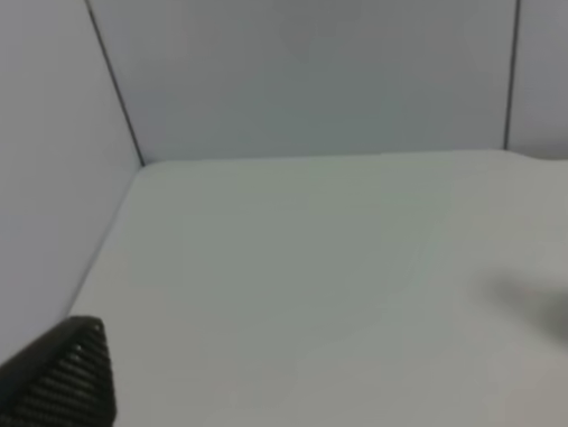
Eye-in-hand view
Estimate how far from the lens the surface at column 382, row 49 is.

Its depth is about 66.3 centimetres.

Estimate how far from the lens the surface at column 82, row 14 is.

Its depth is about 65.6 centimetres.

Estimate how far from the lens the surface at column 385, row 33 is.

Its depth is about 65.2 centimetres.

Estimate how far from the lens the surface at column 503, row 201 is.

Its depth is about 63.9 centimetres.

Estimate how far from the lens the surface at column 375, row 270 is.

Its depth is about 57.8 centimetres.

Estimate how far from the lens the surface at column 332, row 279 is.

Its depth is about 57.6 centimetres.

